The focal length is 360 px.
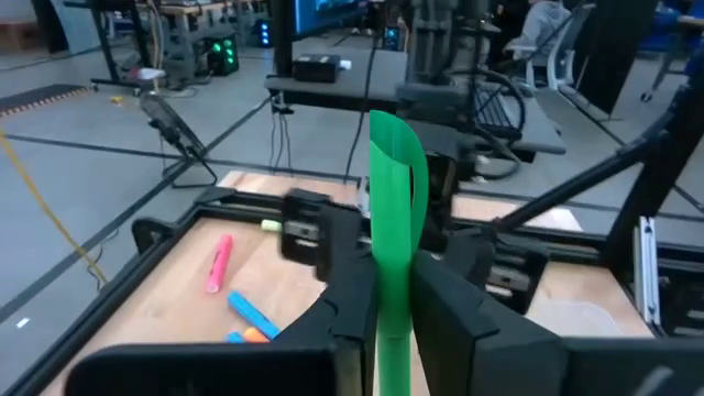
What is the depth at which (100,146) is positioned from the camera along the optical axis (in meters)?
2.773

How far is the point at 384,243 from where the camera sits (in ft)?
0.314

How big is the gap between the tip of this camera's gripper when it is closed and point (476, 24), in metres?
0.213

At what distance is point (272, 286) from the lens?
527 millimetres

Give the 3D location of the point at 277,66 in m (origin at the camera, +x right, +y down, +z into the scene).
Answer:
(-0.207, -0.362, 0.951)

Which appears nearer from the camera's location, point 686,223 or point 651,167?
point 651,167

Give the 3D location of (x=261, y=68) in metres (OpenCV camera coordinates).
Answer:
(-1.317, -1.870, 4.996)

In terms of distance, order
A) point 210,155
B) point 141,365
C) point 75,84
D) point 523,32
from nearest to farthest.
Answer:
1. point 141,365
2. point 210,155
3. point 523,32
4. point 75,84

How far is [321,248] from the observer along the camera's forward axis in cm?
25.2

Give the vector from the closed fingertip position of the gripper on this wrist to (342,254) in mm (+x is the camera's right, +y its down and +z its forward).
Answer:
(-18, 16, 126)

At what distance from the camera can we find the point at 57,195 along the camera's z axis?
218.7cm

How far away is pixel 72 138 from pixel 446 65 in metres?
3.558

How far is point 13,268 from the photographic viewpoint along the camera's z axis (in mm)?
1663

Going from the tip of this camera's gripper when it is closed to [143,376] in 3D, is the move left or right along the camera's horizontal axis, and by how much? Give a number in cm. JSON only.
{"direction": "left", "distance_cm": 3.2}

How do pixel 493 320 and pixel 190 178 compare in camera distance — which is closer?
pixel 493 320

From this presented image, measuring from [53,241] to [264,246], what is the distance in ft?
6.209

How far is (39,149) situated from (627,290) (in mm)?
3602

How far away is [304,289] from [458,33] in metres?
0.398

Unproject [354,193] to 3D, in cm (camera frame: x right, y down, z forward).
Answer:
(0.0, -1.8, 74.5)

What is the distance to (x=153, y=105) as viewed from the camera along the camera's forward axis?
7.351 ft

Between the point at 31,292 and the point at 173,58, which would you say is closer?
the point at 31,292

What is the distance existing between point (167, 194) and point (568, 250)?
2284 millimetres

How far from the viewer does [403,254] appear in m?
0.096

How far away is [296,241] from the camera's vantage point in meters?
0.271

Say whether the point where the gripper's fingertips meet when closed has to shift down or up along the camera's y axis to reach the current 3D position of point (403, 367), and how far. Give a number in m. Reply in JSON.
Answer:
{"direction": "down", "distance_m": 0.029}

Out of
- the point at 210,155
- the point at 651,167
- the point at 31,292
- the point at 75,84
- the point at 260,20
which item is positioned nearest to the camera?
the point at 651,167

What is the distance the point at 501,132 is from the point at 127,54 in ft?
15.738
